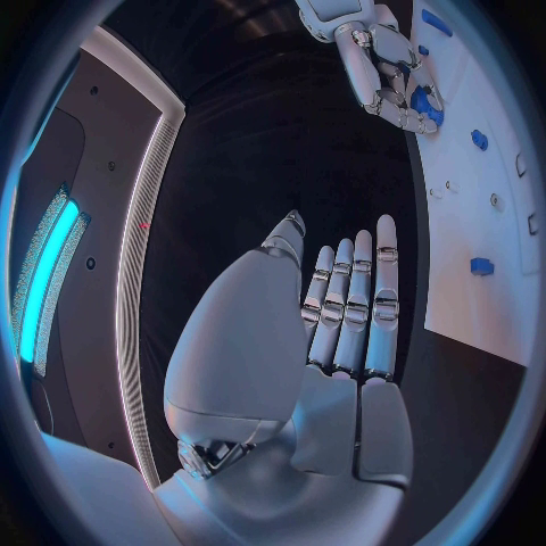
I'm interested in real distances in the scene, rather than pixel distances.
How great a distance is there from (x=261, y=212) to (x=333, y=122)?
51.7cm

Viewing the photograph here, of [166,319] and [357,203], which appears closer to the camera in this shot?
[357,203]

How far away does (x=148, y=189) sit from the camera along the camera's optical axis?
98.4 centimetres

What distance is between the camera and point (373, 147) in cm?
51.4

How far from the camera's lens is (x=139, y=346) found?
102.6 cm

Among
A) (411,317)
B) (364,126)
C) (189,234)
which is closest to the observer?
(411,317)

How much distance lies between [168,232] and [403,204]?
4.347 ft

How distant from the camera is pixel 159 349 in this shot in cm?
90.8

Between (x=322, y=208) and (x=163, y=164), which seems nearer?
(x=322, y=208)

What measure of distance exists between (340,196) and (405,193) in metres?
0.280

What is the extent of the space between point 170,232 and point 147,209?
1.356 ft

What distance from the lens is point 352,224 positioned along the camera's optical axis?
21.15 inches

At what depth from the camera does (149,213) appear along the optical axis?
1021 mm

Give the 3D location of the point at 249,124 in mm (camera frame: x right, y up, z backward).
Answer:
(-147, 705, -748)

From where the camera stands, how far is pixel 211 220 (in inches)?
30.78

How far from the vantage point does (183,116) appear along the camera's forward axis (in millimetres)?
1035

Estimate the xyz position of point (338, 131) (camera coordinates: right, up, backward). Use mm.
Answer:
(299, 535, -575)

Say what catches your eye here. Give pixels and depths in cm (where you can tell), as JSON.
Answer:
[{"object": "white task board", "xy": [501, 307]}, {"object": "black table", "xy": [286, 160], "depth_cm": 65.3}]
